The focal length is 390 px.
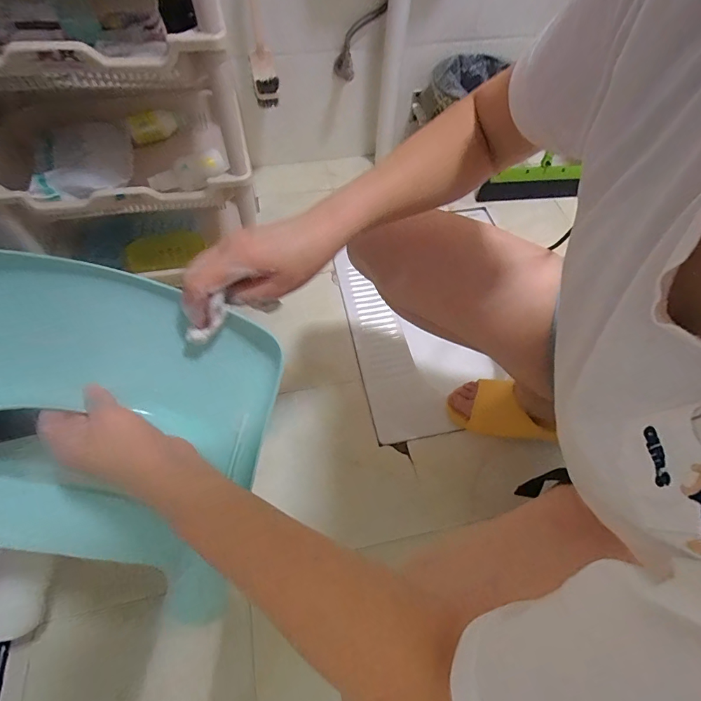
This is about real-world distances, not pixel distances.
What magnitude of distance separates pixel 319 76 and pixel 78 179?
61.1 cm

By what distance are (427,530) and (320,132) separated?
99.0 centimetres

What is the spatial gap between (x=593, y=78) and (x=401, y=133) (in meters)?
0.99

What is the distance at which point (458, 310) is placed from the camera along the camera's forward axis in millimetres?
503

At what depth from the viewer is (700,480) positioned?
16.6 centimetres

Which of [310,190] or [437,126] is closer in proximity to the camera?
[437,126]

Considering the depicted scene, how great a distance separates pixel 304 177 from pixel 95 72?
65.7cm

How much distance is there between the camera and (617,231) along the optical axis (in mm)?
236

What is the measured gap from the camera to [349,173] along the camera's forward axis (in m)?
1.14

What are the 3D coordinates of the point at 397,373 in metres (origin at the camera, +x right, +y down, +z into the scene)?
(0.096, 0.048, 0.804)

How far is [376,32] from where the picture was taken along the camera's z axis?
2.953ft

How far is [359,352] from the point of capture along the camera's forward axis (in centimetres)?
82.2

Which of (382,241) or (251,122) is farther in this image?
(251,122)

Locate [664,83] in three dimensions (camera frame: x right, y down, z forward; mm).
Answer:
(161, -137, 200)

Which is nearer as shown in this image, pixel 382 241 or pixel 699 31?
pixel 699 31

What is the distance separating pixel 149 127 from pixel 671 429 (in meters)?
0.89

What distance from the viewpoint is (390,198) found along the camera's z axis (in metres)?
0.36

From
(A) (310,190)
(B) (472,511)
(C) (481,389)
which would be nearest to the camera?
(B) (472,511)

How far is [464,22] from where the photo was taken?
0.92 metres

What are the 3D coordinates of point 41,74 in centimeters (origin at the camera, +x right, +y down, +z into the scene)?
(-36.8, -32.9, 46.5)

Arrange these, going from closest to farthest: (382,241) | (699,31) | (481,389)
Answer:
(699,31) → (382,241) → (481,389)

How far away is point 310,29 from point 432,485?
103.1cm

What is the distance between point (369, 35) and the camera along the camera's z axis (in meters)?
0.90
